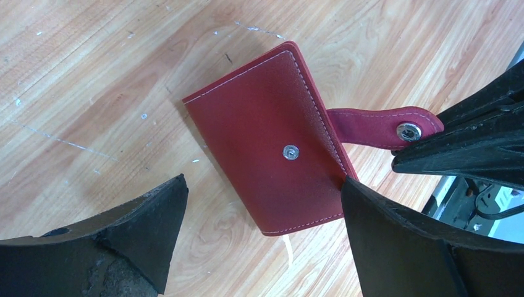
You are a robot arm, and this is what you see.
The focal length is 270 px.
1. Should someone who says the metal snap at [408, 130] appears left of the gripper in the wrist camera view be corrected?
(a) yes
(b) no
(a) yes
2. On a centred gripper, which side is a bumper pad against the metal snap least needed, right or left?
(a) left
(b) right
(a) left
